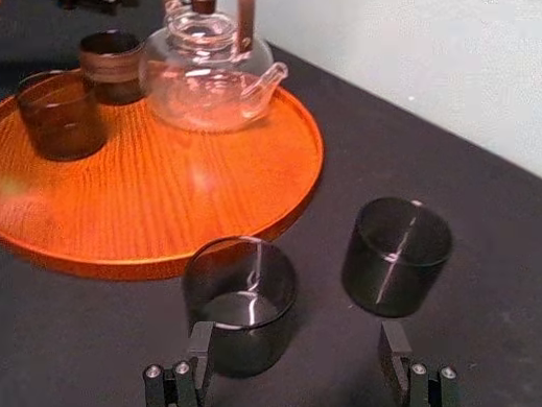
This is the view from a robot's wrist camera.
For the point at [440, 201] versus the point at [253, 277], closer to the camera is the point at [253, 277].
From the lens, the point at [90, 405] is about 9in away.
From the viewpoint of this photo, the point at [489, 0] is 16in away.
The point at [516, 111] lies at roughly 17in from the camera.
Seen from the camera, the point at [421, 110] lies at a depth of 20in.
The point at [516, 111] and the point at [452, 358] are 11in apart.
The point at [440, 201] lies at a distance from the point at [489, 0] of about 8in.
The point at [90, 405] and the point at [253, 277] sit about 5in from each other.
